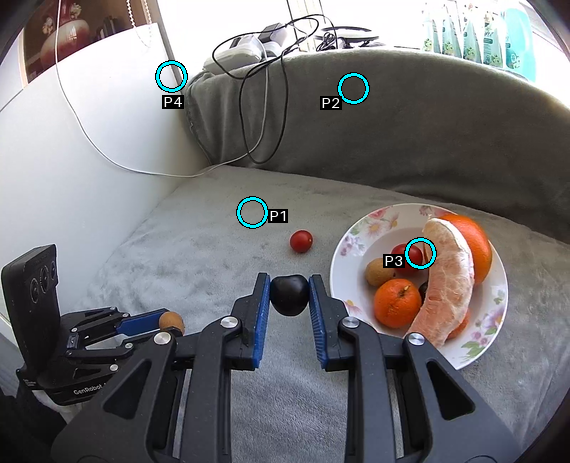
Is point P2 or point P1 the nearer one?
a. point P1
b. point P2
b.
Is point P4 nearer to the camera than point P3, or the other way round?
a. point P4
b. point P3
b.
